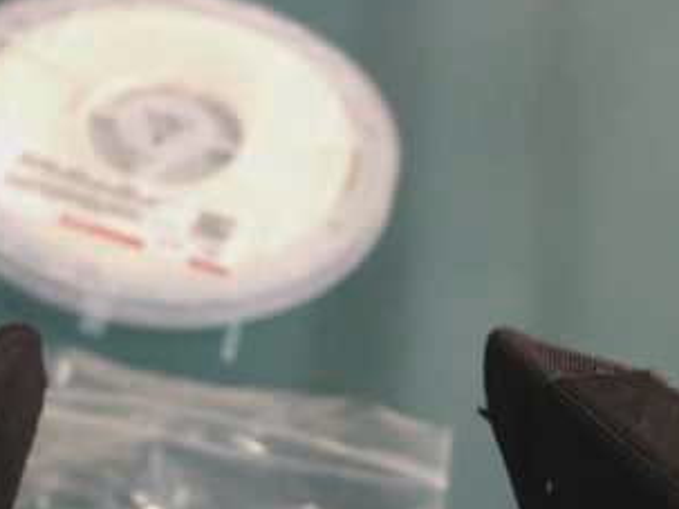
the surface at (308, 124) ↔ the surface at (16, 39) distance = 101 mm
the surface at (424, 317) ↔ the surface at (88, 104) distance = 129 mm
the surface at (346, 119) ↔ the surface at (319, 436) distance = 122 mm
